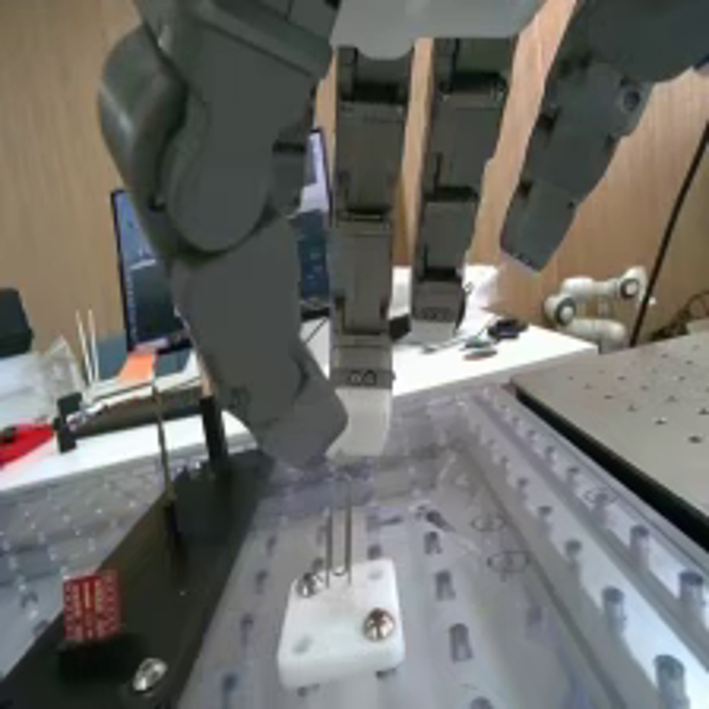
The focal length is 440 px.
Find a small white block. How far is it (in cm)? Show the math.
Location: (340, 631)
Endpoints: (283, 634), (401, 610)
Size in the image = sqrt((401 - 283)^2 + (634 - 610)^2) = 120 px
True size: about 3.9 cm
Depth = focal length * true size / size in the image = 440 * 3.9 / 120 = 14.3 cm
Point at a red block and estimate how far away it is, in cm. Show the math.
Location: (90, 606)
Endpoints: (64, 607), (118, 607)
Size in the image = 118 - 64 = 54 px
True size: about 1.9 cm
Depth = focal length * true size / size in the image = 440 * 1.9 / 54 = 15.5 cm
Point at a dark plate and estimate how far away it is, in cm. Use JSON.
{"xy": [197, 555], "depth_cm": 19.8}
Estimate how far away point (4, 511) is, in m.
0.332
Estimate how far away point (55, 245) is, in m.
2.671
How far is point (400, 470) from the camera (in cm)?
25.1
